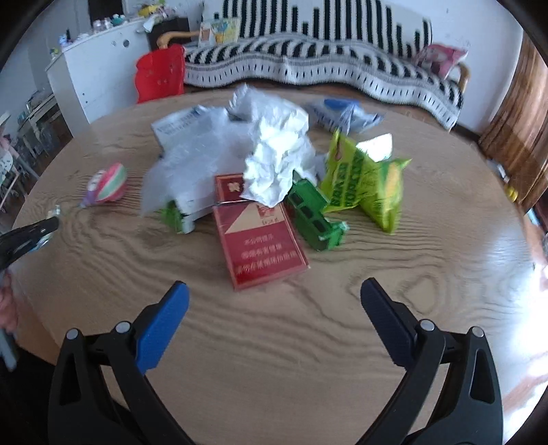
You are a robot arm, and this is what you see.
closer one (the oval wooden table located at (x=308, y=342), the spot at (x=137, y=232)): The oval wooden table located at (x=308, y=342).
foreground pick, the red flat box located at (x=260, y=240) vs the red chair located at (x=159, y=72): The red flat box.
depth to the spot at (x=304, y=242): 18.3 centimetres.
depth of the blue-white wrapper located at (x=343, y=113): 24.5 centimetres.
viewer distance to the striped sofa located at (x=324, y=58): 67.5 centimetres.
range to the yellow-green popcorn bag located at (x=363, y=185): 16.7 centimetres.
